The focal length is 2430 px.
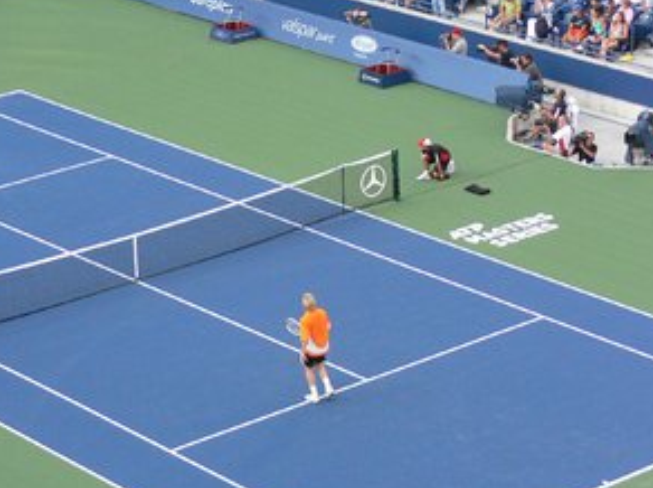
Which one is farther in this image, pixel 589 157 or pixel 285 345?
pixel 589 157

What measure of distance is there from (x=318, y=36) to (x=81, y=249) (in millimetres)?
12969

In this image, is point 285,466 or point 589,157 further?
point 589,157

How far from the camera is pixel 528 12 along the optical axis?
176 feet

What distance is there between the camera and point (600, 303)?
4055cm

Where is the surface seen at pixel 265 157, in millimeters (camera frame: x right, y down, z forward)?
(-1202, -1681, 47615)

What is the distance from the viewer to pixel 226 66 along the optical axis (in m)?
53.5

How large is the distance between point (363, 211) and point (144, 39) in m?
12.6

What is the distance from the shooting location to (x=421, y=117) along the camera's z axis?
49.9m

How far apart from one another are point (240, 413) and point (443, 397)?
312cm

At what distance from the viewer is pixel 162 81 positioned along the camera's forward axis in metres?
52.6

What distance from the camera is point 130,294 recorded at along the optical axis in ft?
135

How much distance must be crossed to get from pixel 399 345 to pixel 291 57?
1642 cm

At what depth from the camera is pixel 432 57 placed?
170 feet

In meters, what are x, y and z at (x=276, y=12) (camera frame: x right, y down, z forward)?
(-1.14, -5.23, 55.29)

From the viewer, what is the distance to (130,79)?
5280cm

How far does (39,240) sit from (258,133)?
7.01 meters

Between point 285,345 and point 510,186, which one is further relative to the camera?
point 510,186

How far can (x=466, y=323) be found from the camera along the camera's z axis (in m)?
39.8

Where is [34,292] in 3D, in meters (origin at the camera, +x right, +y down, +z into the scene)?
(-4.89, 0.80, 40.64)

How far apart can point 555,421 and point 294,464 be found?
410cm
